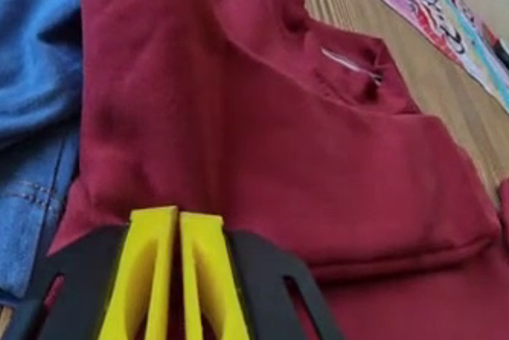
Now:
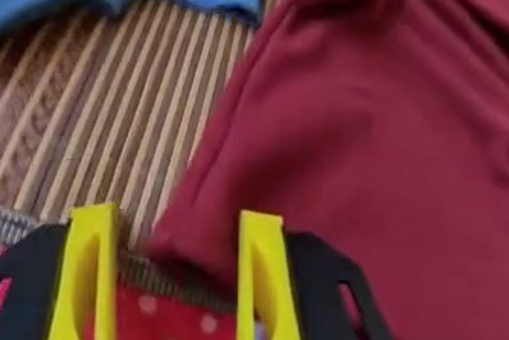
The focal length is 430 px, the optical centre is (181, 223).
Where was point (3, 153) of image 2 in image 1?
out of view
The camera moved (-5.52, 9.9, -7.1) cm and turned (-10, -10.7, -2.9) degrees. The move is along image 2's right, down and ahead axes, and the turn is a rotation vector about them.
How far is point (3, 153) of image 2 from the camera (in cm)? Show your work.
In image 1: out of view, so can't triangulate
Depth by eye ~ 16.3 cm
